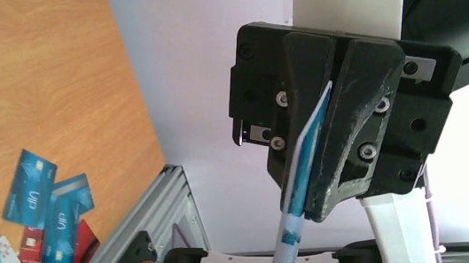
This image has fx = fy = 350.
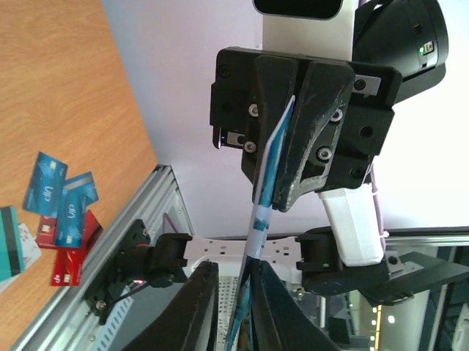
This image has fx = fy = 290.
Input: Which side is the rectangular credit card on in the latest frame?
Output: Left
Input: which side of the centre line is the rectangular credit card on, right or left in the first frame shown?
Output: Left
